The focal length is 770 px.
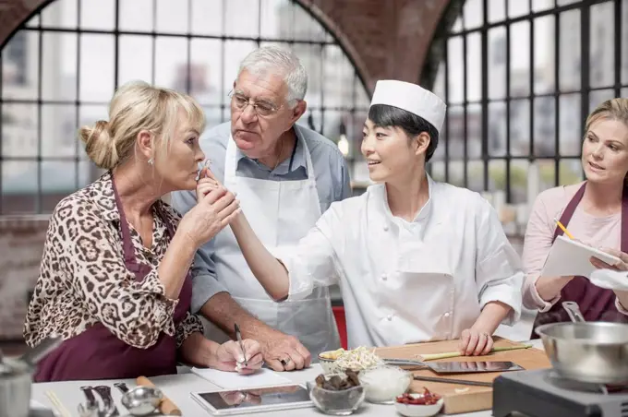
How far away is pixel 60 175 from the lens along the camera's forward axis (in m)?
49.6

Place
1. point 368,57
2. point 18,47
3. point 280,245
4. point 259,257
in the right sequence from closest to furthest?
1. point 259,257
2. point 280,245
3. point 368,57
4. point 18,47

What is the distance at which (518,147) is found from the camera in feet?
24.1

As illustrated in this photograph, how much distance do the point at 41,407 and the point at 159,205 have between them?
90cm

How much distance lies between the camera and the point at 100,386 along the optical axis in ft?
6.63

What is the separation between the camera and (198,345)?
242cm

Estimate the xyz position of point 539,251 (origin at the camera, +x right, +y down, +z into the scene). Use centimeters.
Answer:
(87, 17, 297)

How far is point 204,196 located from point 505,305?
106 centimetres

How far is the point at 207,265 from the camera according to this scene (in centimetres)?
274

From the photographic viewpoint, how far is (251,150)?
2830 mm

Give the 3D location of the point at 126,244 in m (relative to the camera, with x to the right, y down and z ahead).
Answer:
(-0.54, 0.10, 2.22)

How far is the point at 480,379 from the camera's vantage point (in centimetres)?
198

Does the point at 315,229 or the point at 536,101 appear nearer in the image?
the point at 315,229

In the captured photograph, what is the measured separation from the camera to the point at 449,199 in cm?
267

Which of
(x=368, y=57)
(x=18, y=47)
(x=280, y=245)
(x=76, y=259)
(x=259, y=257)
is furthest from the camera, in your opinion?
(x=18, y=47)

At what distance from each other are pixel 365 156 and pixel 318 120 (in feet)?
22.2

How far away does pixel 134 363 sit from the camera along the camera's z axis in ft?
7.31

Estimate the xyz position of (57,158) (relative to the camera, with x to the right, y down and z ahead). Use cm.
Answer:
(-279, -55, 837)

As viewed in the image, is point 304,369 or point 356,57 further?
point 356,57

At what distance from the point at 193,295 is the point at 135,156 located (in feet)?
1.87

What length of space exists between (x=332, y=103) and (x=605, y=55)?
129 inches

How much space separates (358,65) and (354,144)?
1142 millimetres
